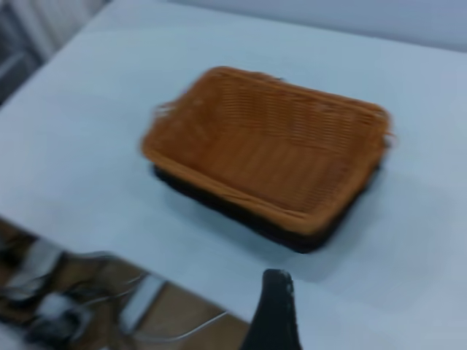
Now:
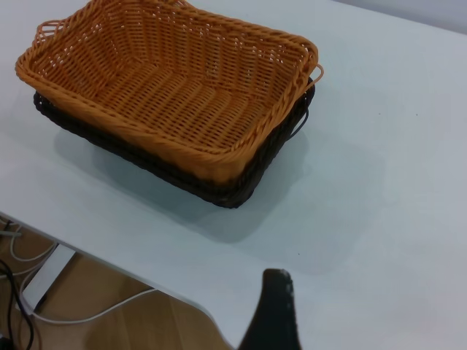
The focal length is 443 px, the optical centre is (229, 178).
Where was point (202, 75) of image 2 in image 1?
[287, 136]
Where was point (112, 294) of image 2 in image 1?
[199, 317]
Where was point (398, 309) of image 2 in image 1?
out of view
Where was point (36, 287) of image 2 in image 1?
[133, 308]
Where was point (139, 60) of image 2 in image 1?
[232, 123]
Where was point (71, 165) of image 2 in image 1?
[180, 217]
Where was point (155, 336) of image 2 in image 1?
out of view
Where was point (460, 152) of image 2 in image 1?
out of view
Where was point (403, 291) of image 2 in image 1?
out of view
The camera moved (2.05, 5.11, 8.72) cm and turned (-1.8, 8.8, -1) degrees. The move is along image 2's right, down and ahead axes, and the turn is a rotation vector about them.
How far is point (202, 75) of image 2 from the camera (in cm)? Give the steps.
Same point in image 1: (287, 136)
Lens distortion: small
With the camera's turn undone = (287, 136) rotated by (1.8, -8.8, 1) degrees = (220, 123)
Parallax in y = 123 − 75 = 48 px
Pixels from centre = 123 − 178 = -55 px
Depth = (focal length × move down − pixels from centre × move ahead) ÷ parallax = (443 × 5.11 − (-55) × 8.72) ÷ 48 = (2263.73 − (-479.6)) ÷ 48 = 2743.33 ÷ 48 = 57.2 cm
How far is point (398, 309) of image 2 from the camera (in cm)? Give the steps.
Same point in image 1: out of view, so can't triangulate
Estimated depth ≈ 42.7 cm
